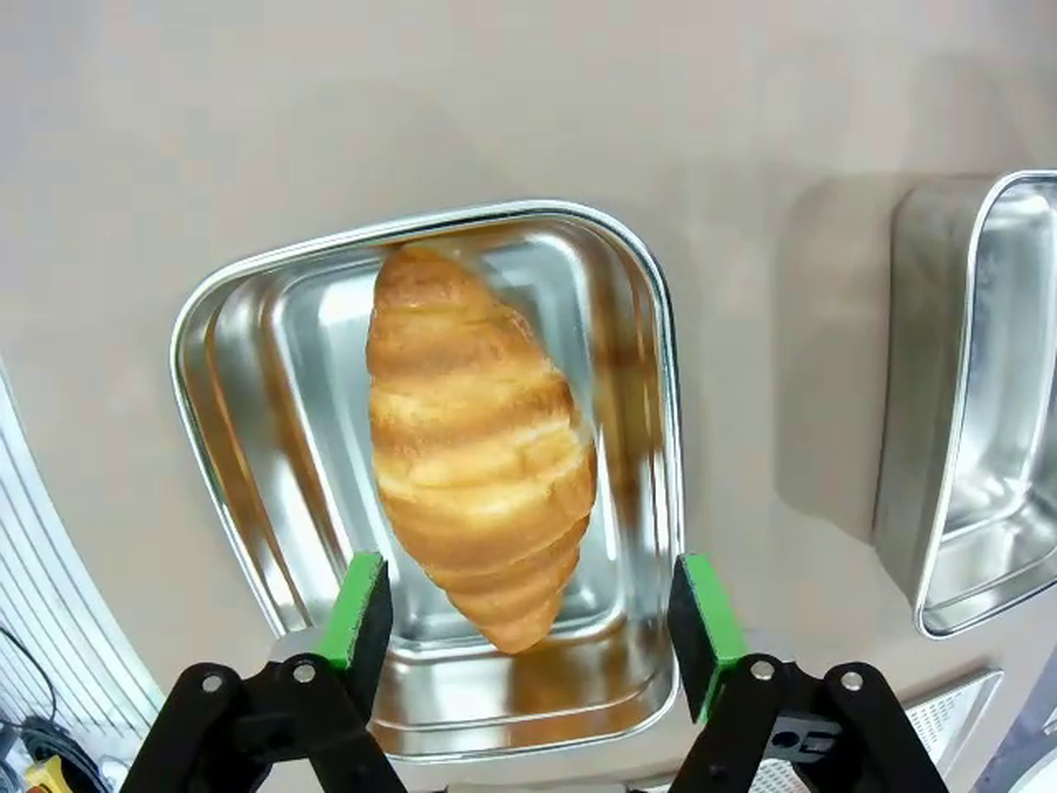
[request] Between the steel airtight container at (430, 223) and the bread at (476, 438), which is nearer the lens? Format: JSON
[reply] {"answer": "steel airtight container"}
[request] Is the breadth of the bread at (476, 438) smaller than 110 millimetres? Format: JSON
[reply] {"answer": true}
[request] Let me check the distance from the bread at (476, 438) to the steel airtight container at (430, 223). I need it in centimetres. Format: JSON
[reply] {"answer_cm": 6.0}
